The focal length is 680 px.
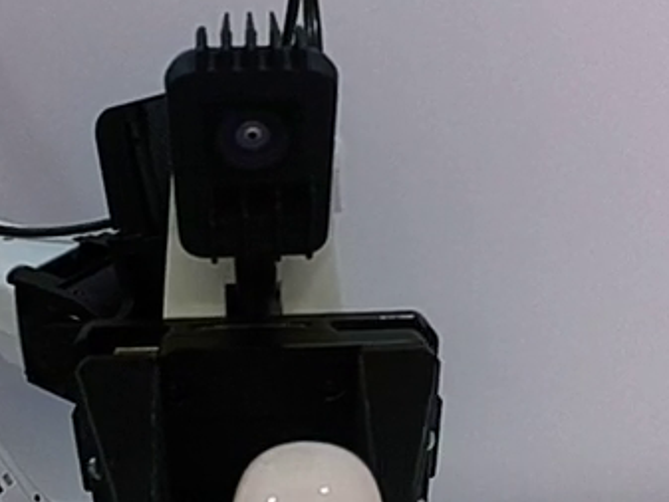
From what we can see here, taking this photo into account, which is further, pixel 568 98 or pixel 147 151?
pixel 568 98

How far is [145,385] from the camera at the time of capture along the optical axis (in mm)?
150

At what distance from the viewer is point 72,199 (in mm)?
557

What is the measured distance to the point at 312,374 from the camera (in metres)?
0.166

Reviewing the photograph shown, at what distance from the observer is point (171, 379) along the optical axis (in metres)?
0.162

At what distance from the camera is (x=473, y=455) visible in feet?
2.152

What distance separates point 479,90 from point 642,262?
22.5 centimetres

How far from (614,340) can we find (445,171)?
241 mm

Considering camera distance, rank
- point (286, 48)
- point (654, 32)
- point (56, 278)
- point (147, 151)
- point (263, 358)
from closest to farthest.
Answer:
1. point (286, 48)
2. point (263, 358)
3. point (147, 151)
4. point (56, 278)
5. point (654, 32)

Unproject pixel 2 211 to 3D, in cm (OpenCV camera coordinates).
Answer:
(-29.7, -3.9, 55.9)

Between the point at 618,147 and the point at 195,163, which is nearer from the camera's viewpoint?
the point at 195,163

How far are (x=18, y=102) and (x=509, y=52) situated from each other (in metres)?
0.409

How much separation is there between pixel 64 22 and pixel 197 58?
44.7 centimetres

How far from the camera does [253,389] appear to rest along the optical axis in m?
0.166

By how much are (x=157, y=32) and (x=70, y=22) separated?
0.247ft

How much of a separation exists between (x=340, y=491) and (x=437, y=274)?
0.521 meters

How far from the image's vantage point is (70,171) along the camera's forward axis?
54.8cm

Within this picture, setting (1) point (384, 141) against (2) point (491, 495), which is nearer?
(1) point (384, 141)

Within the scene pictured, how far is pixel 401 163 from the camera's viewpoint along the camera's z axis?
55.4 cm

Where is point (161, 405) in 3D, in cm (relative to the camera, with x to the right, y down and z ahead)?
(-4.3, 3.8, 16.2)

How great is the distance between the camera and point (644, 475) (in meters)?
0.676

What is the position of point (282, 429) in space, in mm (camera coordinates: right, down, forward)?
(-13, 46, 170)

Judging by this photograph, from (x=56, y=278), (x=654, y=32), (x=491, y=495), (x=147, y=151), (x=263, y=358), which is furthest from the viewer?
(x=491, y=495)
